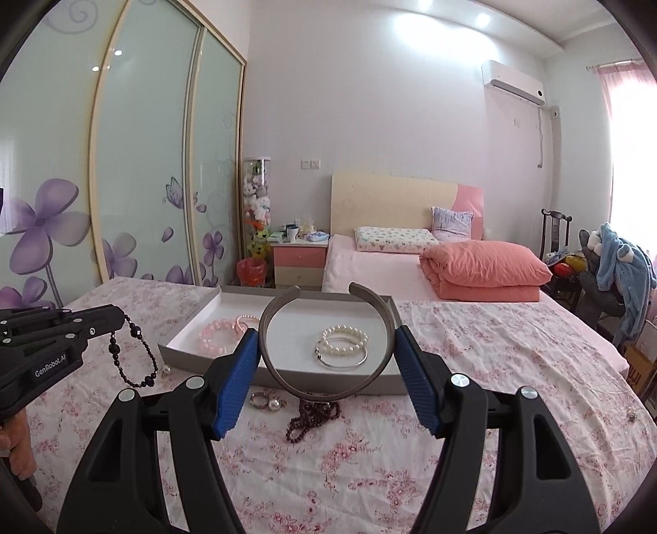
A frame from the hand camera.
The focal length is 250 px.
[request] Report the point-to-point distance between the point at (207, 236) and the point at (339, 436). (in m) Reply in plain English.
[reply] From the point at (207, 236) to the point at (339, 436) it is 1.82 m.
[request] does the camera sit more than 1 m from the point at (195, 205)
[reply] yes
[request] Would you say the point at (119, 285) sits under 0.26 m away from the camera?
[reply] no
[request] Hey, which is nearer the camera, the point at (339, 436) or the point at (354, 190)? Reply in plain English.
[reply] Of the point at (339, 436) and the point at (354, 190), the one in front from the camera's view is the point at (339, 436).
